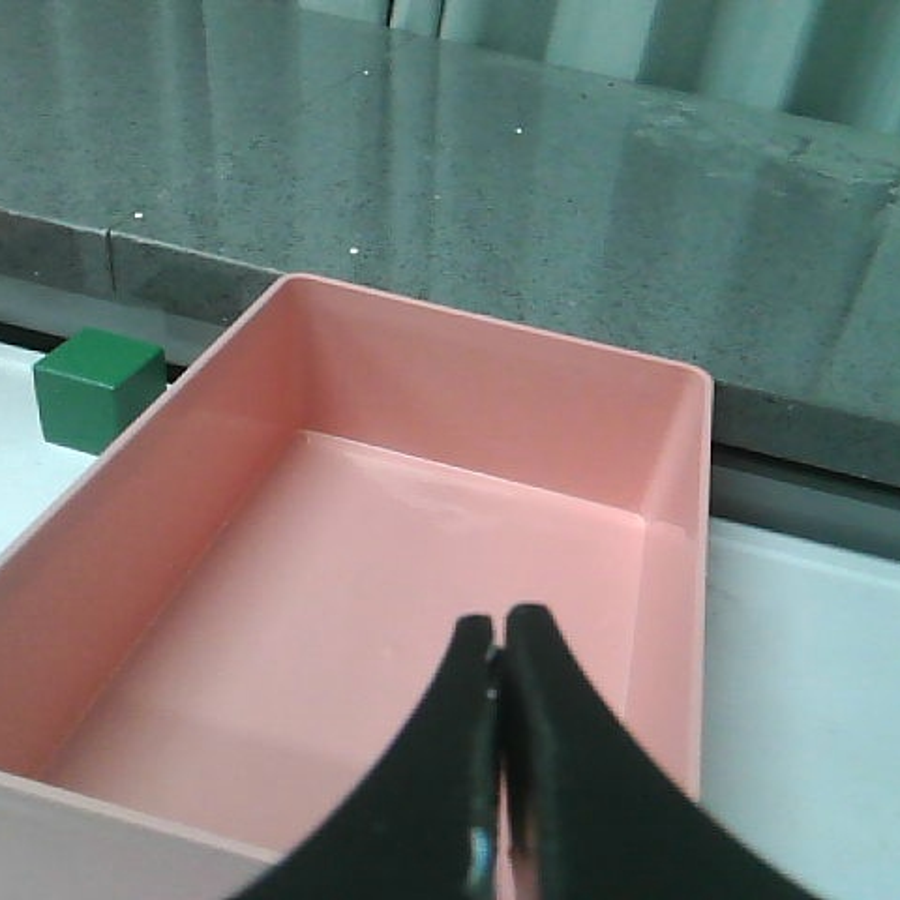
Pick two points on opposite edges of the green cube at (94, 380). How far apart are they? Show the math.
Physical span: about 7.2 cm
Edges: (43, 432), (136, 339)
Span in the image = sqrt((136 - 43)^2 + (432 - 339)^2) = 132 px
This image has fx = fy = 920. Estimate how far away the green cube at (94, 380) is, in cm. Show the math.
Distance from the camera = focal length * physical span / span in the image = 920 * 7.2 / 132 = 50.2 cm
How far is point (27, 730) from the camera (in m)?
0.339
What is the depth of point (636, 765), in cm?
7.8
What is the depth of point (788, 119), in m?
1.026
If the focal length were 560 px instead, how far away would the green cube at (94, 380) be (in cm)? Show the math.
Distance from the camera = focal length * physical span / span in the image = 560 * 7.2 / 132 = 30.5 cm
